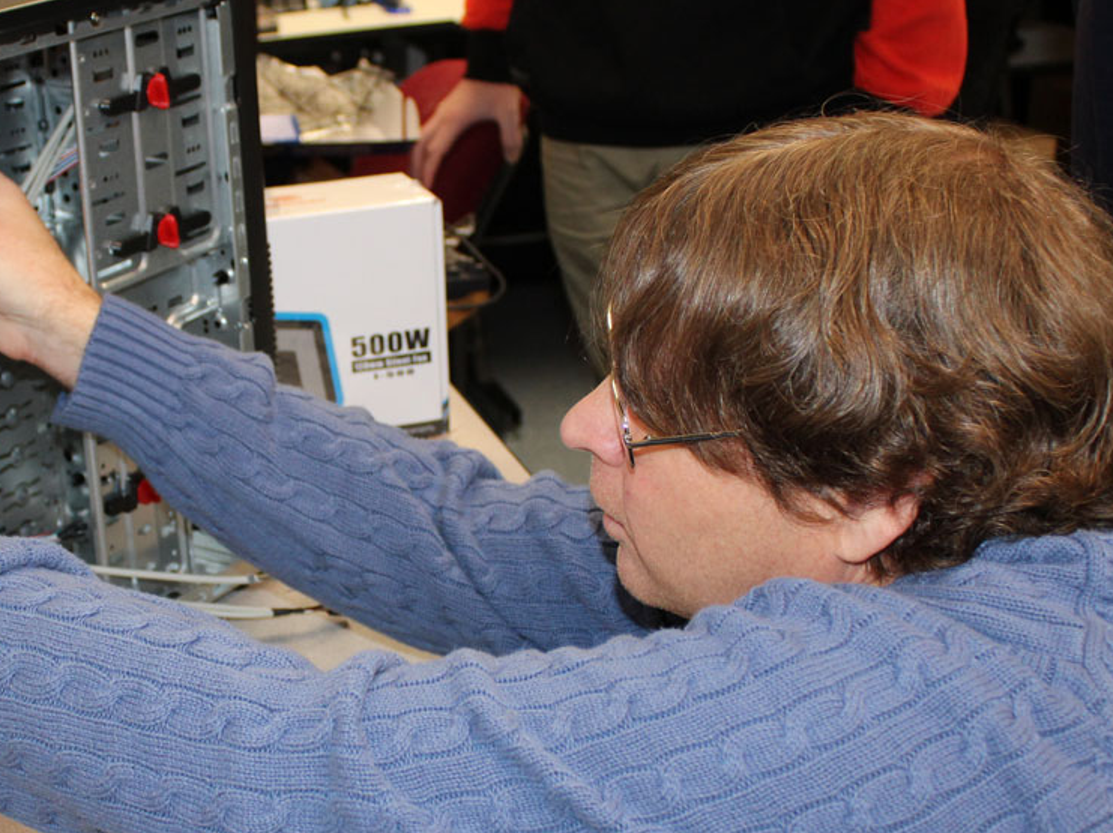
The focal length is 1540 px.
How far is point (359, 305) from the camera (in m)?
1.739
